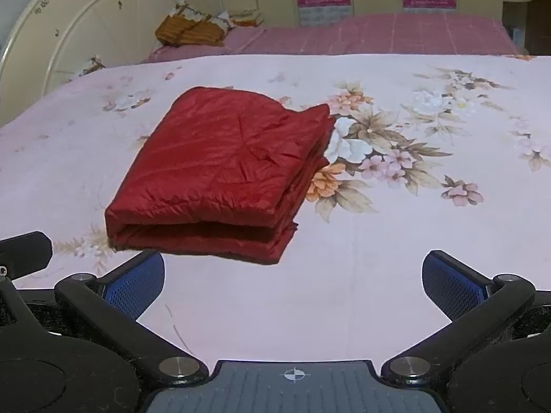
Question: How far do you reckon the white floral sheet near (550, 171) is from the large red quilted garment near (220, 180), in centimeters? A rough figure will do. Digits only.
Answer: 41

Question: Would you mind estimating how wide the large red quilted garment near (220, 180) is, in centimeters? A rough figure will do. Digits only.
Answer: 22

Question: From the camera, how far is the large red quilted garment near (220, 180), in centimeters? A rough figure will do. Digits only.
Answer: 39

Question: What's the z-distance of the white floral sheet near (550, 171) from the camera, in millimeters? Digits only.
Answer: 441

